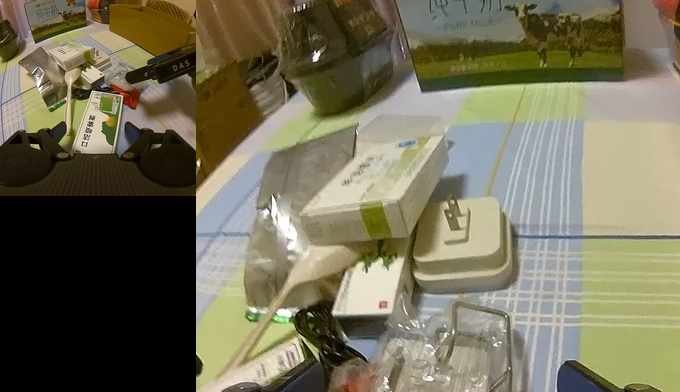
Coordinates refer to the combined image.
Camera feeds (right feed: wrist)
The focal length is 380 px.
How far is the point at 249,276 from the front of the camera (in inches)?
10.24

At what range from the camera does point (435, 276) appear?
236 millimetres

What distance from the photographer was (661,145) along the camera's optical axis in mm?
319

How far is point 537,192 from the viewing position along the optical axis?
299 millimetres

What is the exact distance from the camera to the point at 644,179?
0.937 ft

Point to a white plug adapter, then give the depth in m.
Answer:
(468, 245), 0.232 m

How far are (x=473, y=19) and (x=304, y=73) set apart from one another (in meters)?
0.23

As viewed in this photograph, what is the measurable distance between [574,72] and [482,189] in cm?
24.6

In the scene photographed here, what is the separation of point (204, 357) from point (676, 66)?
25.52 inches

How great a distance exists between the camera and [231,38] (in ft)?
5.20

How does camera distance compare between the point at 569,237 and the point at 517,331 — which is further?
the point at 569,237

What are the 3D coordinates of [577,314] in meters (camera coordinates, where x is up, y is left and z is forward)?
(-0.064, -0.079, 0.203)

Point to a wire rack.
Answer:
(457, 374)

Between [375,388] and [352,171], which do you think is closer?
[375,388]

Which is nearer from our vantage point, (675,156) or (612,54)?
(675,156)

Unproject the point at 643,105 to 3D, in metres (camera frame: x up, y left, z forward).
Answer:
(0.111, -0.226, 0.388)

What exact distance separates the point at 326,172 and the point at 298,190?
0.092 ft

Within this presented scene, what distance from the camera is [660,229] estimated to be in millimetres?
239

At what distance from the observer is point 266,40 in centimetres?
154.5
